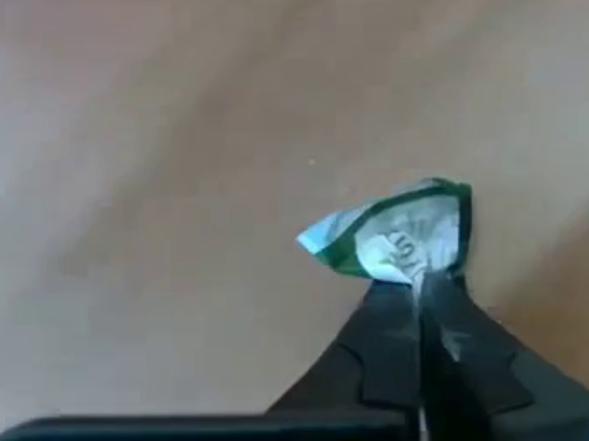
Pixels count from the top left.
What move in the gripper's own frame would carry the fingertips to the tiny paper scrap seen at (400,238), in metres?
left 0.004 m, up 0.013 m, forward 0.003 m
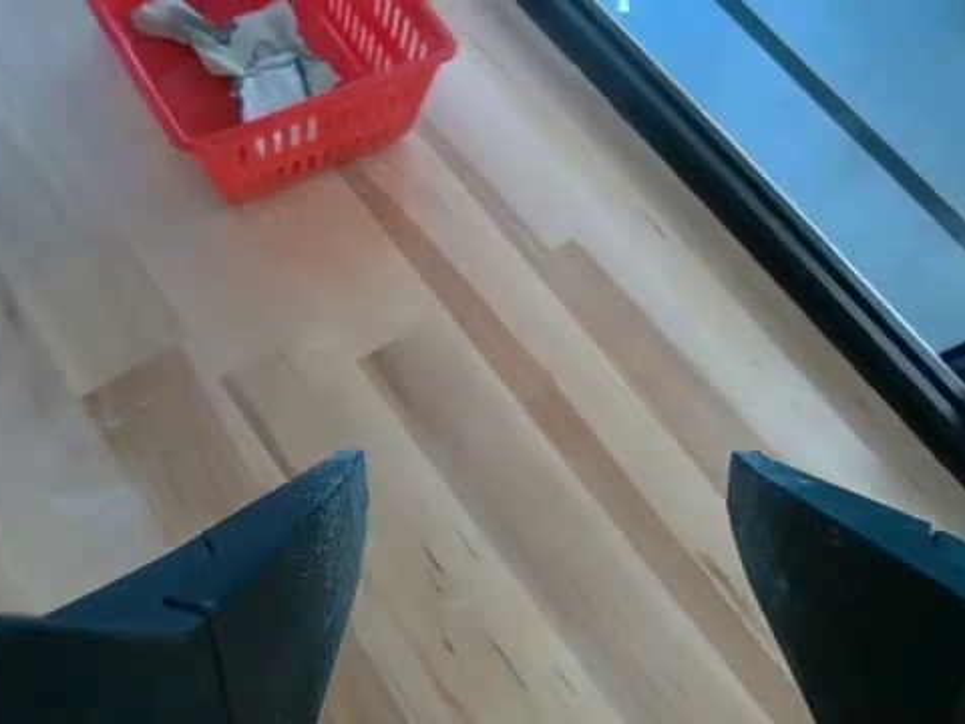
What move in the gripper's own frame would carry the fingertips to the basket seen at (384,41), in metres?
left 0.059 m, up 0.088 m, forward 0.220 m
